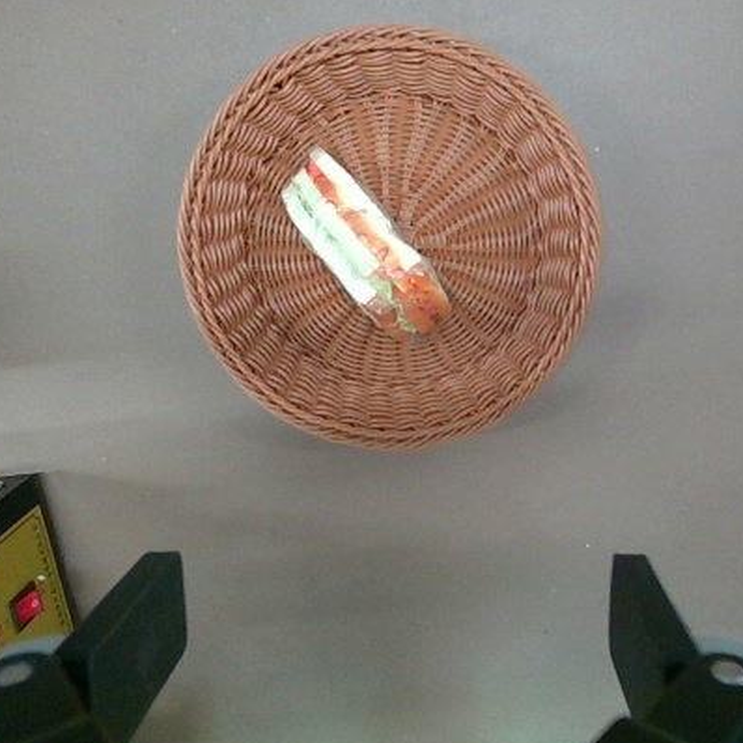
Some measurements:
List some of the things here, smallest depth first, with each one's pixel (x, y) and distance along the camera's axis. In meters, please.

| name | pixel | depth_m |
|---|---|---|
| wrapped sandwich | [396, 286] | 0.436 |
| brown wicker basket | [476, 168] | 0.535 |

